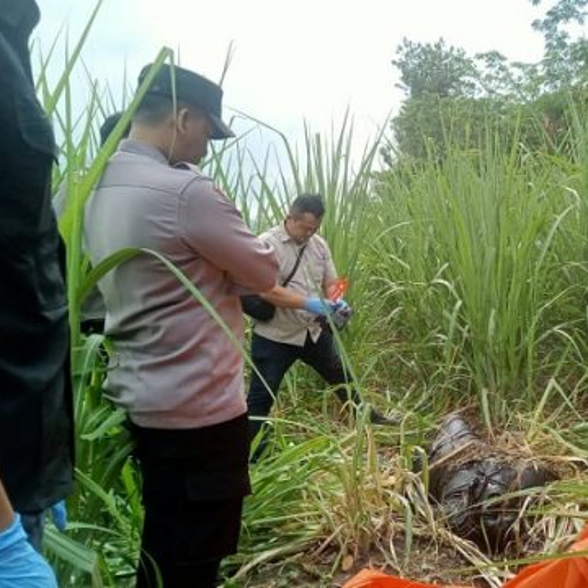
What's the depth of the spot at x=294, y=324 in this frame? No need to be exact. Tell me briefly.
Looks like 487 centimetres.
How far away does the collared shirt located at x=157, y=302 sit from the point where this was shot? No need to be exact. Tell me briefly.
276 centimetres or so.
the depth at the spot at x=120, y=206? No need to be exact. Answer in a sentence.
That's 273 centimetres.
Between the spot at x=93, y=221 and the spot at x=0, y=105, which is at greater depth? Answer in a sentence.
The spot at x=93, y=221 is further away.
